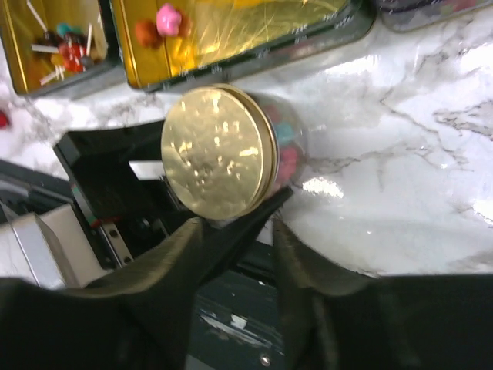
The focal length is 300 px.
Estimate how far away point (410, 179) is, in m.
0.19
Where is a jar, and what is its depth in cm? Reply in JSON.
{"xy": [219, 154], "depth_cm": 18.1}
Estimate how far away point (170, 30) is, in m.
0.24
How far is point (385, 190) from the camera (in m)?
0.20
